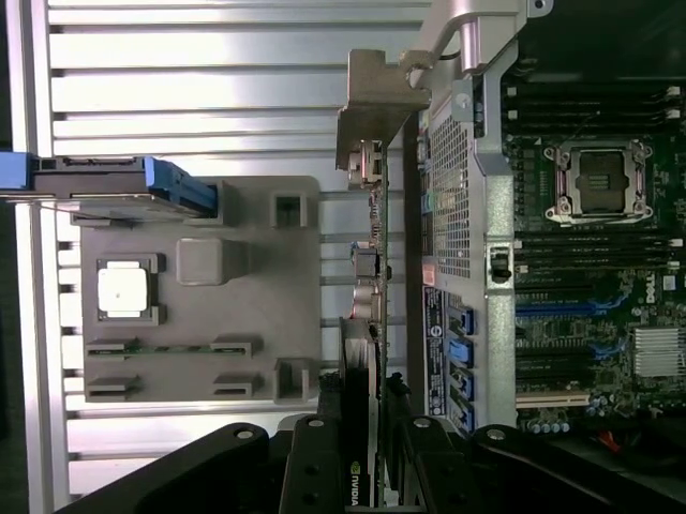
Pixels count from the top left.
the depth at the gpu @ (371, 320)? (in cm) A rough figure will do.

Looks like 15 centimeters.

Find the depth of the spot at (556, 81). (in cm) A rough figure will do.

It's roughly 38 centimeters from the lens.

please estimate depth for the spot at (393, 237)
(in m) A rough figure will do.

Depth: 0.40 meters.

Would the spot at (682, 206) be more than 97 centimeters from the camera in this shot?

Nope.

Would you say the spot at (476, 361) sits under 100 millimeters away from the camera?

Nope.

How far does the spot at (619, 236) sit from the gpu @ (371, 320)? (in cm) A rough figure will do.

Around 34 centimeters, point to point.

